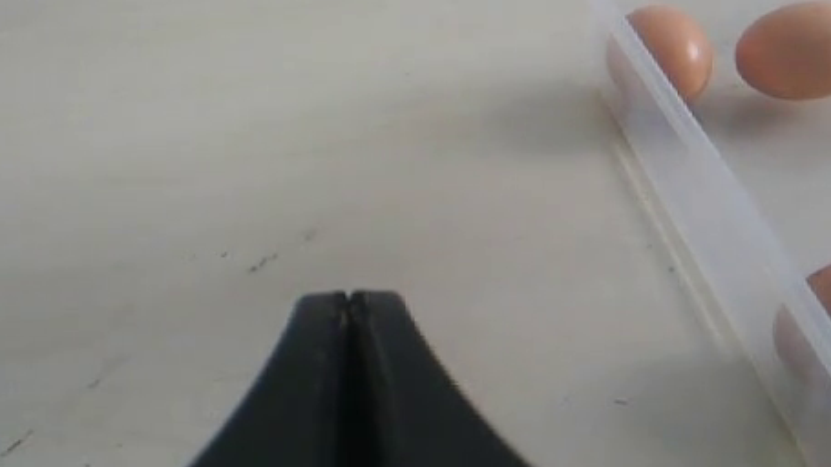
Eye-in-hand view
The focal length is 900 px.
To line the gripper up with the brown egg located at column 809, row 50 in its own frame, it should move 7.7 in to the right and 1.3 in down.
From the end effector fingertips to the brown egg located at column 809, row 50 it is 13.0 in.
